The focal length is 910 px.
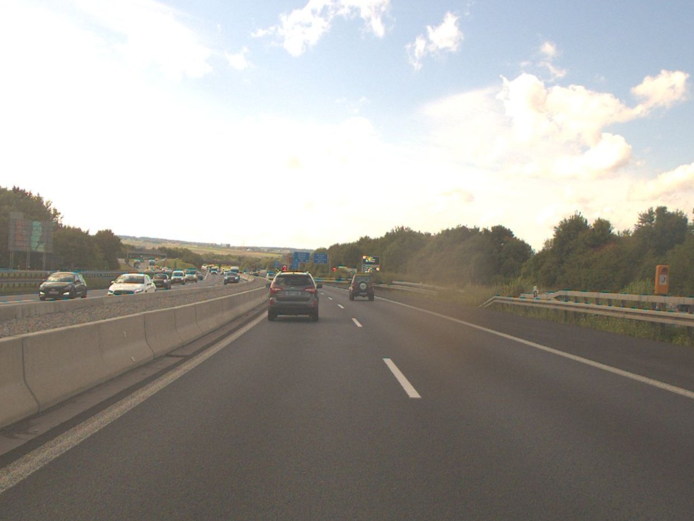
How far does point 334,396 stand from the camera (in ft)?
39.7

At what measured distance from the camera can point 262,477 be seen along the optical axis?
704 centimetres

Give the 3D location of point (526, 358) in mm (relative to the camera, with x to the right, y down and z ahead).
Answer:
(3516, 1844, 17821)

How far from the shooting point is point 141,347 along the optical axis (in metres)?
16.6

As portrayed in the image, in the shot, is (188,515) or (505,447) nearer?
(188,515)

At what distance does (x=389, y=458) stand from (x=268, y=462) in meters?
1.05

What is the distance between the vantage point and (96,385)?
12.7 meters

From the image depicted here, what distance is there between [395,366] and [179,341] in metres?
6.12

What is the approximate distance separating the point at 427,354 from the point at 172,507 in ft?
43.1

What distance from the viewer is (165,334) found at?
19.3 meters

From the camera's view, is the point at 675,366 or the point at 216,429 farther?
the point at 675,366

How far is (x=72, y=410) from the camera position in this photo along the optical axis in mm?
10679

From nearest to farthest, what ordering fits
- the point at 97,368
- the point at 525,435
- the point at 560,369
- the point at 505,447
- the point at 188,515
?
1. the point at 188,515
2. the point at 505,447
3. the point at 525,435
4. the point at 97,368
5. the point at 560,369

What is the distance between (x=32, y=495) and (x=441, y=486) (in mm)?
2974

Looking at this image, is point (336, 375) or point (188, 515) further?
point (336, 375)

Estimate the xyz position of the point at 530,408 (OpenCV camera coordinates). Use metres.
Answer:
(2.22, 1.71, 11.01)

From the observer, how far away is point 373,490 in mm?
6600

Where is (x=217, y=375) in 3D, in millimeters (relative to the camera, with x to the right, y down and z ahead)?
(-2063, 1741, 14456)

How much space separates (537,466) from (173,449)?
321 cm

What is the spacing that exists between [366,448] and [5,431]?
12.3 ft

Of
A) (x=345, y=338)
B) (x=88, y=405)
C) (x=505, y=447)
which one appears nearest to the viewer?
(x=505, y=447)

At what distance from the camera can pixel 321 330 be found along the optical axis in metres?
27.1

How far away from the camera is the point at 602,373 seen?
1509 cm
